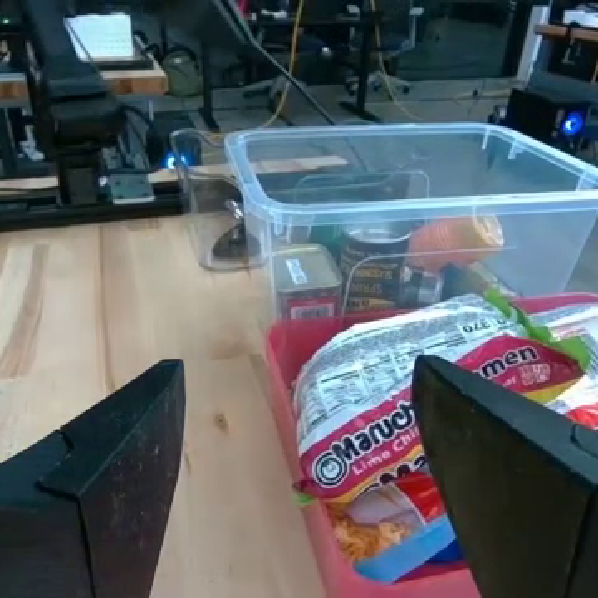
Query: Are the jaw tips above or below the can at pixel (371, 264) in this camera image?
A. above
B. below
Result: B
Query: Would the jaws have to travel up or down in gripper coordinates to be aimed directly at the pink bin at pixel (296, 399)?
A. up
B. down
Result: B
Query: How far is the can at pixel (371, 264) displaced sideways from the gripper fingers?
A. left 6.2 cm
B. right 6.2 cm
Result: B
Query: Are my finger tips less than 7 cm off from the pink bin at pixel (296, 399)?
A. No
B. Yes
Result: A
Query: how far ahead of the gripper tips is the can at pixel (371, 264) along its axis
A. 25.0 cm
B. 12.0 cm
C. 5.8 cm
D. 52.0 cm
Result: A
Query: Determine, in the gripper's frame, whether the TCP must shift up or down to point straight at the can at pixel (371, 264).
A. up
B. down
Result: B
